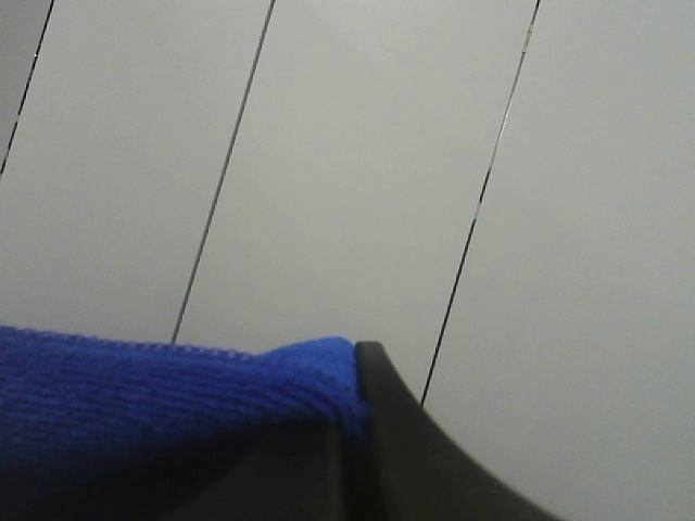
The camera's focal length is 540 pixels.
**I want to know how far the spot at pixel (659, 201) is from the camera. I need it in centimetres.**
70.8

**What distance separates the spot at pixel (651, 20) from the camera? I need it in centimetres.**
71.0

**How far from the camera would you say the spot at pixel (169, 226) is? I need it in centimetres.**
75.5

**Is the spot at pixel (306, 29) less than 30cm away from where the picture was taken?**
no

